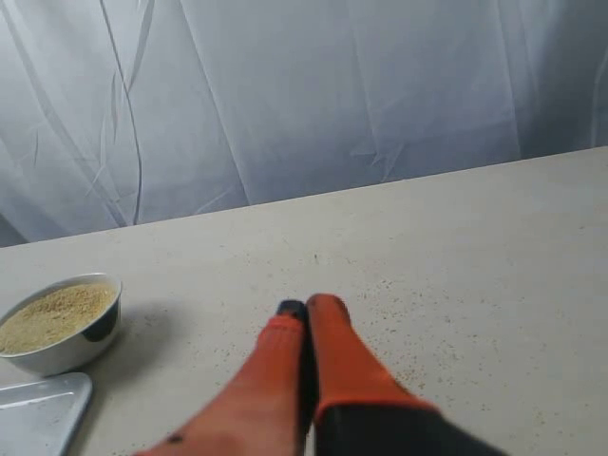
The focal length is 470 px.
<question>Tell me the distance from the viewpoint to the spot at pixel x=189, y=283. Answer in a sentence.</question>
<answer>The spot at pixel x=189, y=283 sits 55.7 cm from the camera.</answer>
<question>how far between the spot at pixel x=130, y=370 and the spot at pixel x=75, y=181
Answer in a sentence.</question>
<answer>The spot at pixel x=130, y=370 and the spot at pixel x=75, y=181 are 56.7 cm apart.</answer>
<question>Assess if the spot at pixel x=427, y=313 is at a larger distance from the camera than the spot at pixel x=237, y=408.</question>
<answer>Yes.</answer>
